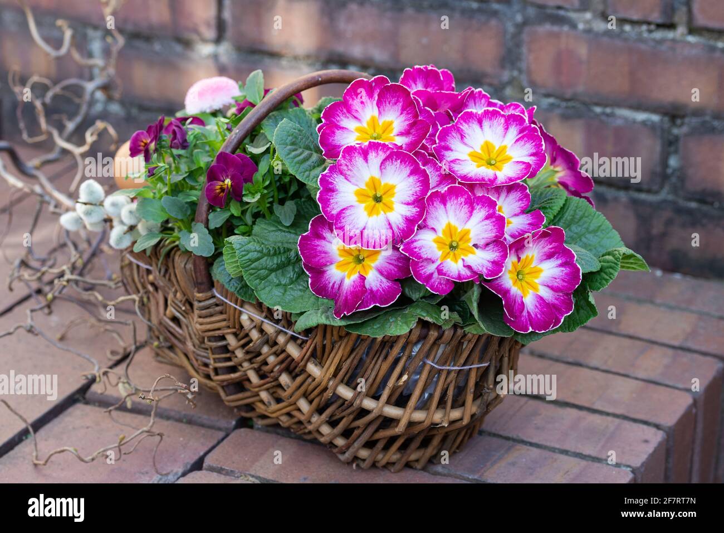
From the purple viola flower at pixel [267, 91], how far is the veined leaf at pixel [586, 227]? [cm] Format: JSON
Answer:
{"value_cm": 22.3}
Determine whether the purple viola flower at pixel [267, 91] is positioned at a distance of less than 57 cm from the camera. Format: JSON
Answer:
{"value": false}
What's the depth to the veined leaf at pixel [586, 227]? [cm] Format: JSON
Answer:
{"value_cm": 83.1}
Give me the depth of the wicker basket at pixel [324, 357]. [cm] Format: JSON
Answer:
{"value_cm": 81.0}
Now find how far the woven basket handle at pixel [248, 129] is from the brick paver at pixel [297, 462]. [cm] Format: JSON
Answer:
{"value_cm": 20.8}
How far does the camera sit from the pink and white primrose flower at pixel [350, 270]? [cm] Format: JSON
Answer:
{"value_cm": 78.6}
